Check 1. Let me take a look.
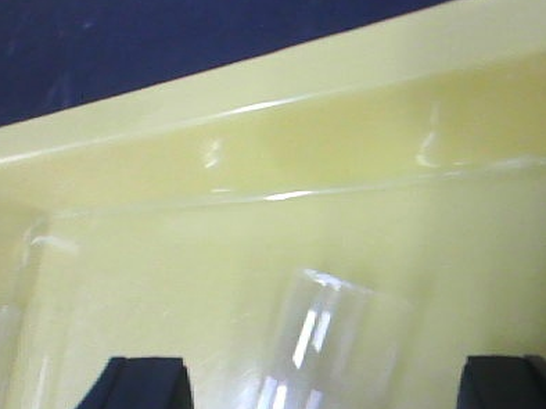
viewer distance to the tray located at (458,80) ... 5.1 inches
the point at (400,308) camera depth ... 6.3 inches
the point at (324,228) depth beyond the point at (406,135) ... 1.2 inches
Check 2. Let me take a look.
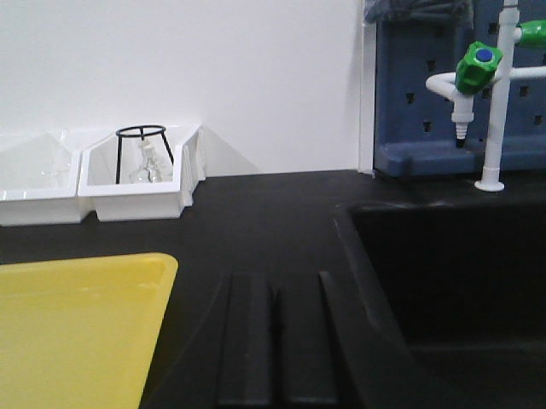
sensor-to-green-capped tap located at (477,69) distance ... 20.0 inches
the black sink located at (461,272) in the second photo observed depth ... 27.5 inches
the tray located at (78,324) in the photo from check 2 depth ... 16.2 inches
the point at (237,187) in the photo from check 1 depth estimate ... 8.1 inches
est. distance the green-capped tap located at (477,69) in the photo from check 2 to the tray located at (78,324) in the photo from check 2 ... 20.5 inches
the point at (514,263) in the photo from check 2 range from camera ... 27.3 inches
